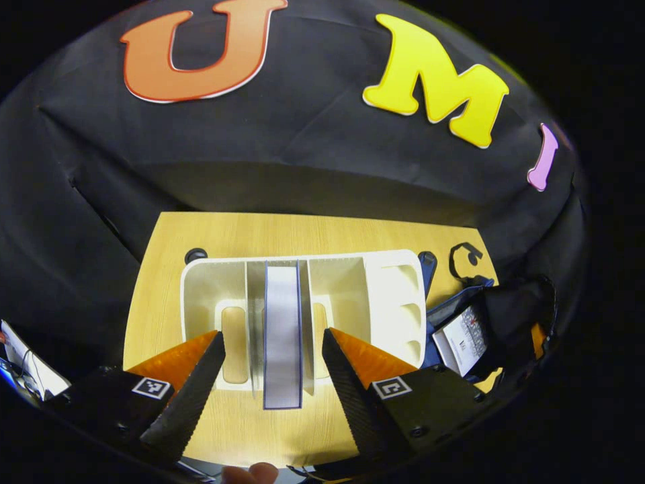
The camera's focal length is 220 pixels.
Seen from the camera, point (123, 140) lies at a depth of 9.6 inches.
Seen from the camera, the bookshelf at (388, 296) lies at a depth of 11.4 inches.
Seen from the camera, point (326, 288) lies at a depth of 14.9 inches.
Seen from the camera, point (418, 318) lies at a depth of 11.4 inches.
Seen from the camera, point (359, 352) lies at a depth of 4.4 inches.
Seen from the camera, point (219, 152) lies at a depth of 13.7 inches.
